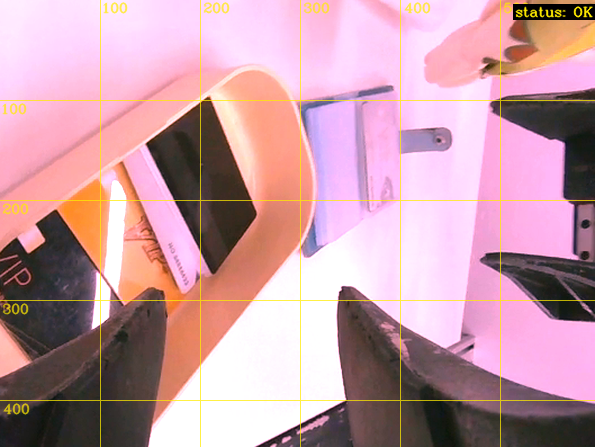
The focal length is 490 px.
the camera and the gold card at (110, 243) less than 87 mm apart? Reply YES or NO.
NO
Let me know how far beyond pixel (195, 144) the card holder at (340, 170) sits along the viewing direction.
Approximately 121 mm
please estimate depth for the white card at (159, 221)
Approximately 220 mm
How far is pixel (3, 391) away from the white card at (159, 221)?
Approximately 152 mm
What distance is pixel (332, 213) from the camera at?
Approximately 354 mm
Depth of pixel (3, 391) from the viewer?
Approximately 72 mm
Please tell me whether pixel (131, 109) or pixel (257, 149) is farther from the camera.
Pixel (257, 149)
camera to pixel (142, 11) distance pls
Approximately 218 mm
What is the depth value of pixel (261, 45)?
Approximately 288 mm
